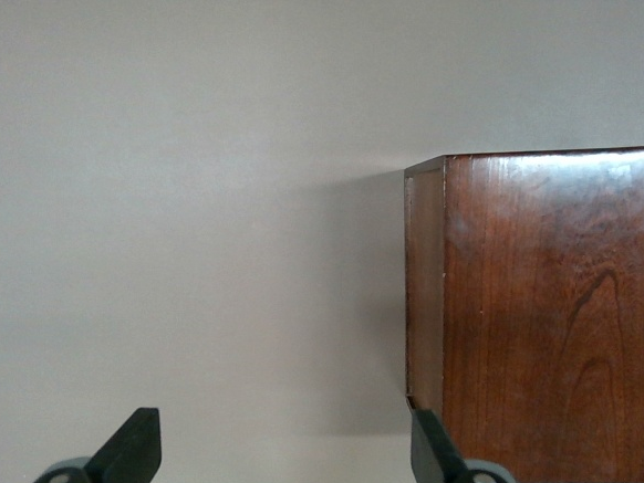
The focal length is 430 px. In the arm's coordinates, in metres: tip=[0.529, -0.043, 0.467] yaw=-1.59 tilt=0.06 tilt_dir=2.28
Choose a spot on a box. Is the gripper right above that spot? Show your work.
Box: at (552, 310)
Spot straight below the gripper: (319, 271)
Gap right in the picture ≈ 0.233 m
Gap up in the picture ≈ -0.014 m
Picture right, in the arm's axes = (cos(yaw), sin(yaw)) = (cos(-1.59), sin(-1.59)) = (-0.019, -1.000)
Picture up, in the arm's axes = (-sin(yaw), cos(yaw)) = (1.000, -0.019)
Move = gap right × picture right + gap up × picture up = 0.233 × (-0.019, -1.000) + (-0.014) × (1.000, -0.019) = (-0.018, -0.233) m
Goal = tip + move = (0.529, -0.043) + (-0.018, -0.233) = (0.511, -0.276) m
Length of the move = √((-0.018)² + (-0.233)²) = 0.234 m
Lined up (within 0.02 m)? 0.234 ≥ 0.02, so no
